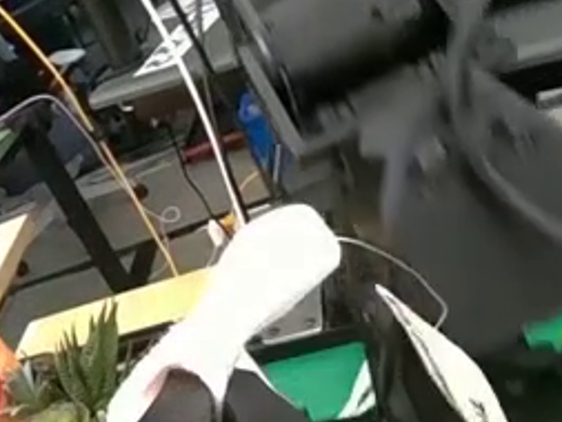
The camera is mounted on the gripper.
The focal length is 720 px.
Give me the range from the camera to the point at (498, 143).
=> roughly 223 millimetres
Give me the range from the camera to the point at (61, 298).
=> roughly 2331 millimetres
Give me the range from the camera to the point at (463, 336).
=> roughly 227 millimetres
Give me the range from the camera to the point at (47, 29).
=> roughly 2976 millimetres
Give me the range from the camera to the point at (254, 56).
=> roughly 265 millimetres
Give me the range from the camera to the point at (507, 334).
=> roughly 227 millimetres
